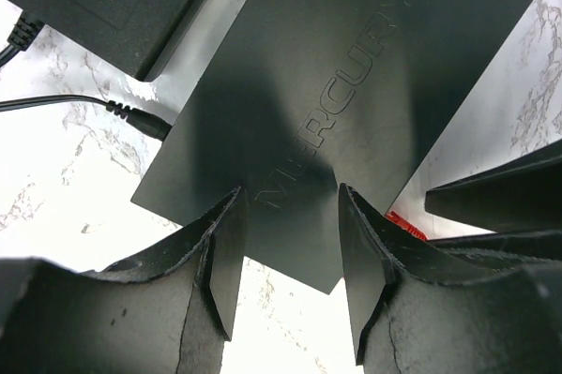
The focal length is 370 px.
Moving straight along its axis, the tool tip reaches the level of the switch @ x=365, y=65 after 40 millimeters.
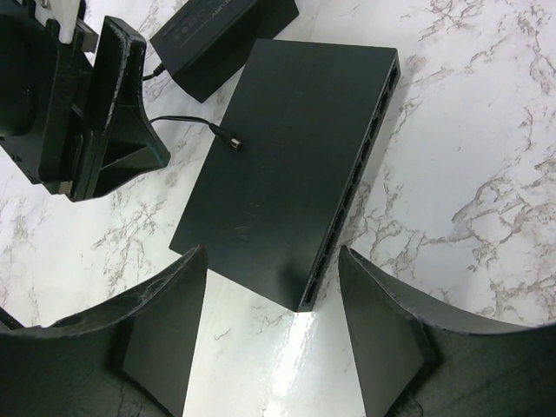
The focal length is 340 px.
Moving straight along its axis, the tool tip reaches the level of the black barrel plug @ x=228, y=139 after 97 millimeters.
